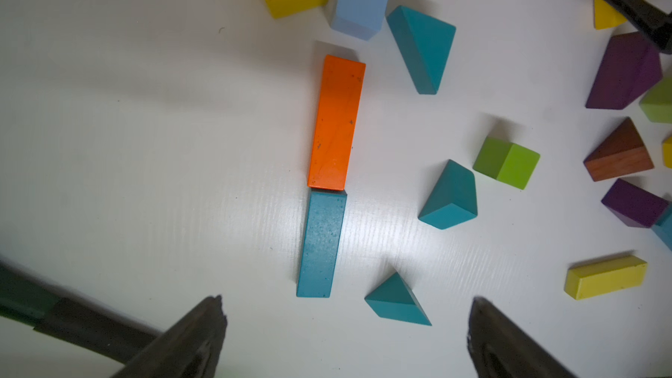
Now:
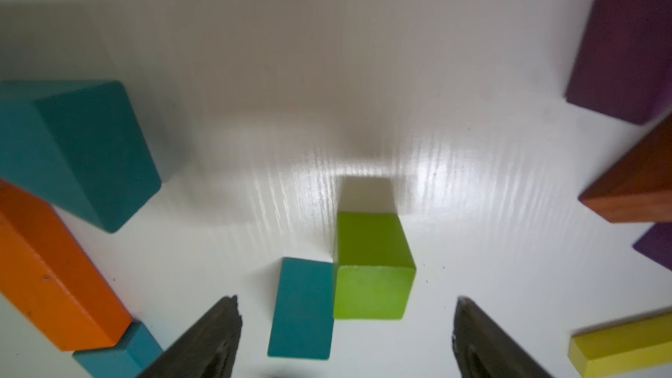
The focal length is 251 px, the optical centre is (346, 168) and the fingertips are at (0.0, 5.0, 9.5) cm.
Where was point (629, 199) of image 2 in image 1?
[606, 159]
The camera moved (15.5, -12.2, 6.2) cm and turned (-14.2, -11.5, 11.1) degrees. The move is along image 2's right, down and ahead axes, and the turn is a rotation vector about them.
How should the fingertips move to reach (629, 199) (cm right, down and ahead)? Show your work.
Match in image 1: (606, 159)
Lens distortion: small
Without the rotation = (606, 159) rotated by (14.2, 11.5, -11.1) degrees = (754, 4)
Disparity in y = 4 − 199 = -195 px
Pixels from centre = 4 − 168 = -164 px
Depth = (focal length × move down − pixels from centre × move ahead) / disparity = (251 × (-12.2) − (-164) × 6.2) / (-195) = (-3062.2 − (-1016.8)) / (-195) = -2045.4 / (-195) = 10.5 cm
Right of the camera = (x − centre x) × depth / focal length = (629 − 346) × 10.5 / 251 = 11.8 cm
Down from the camera = (y − centre y) × depth / focal length = (199 − 168) × 10.5 / 251 = 1.3 cm
Offset = (right, down, depth) − fingertips = (11.8, 1.3, 10.5) − (0.0, 5.0, 9.5) = (11.8, -3.7, 1.0) cm
Between the fingers? no
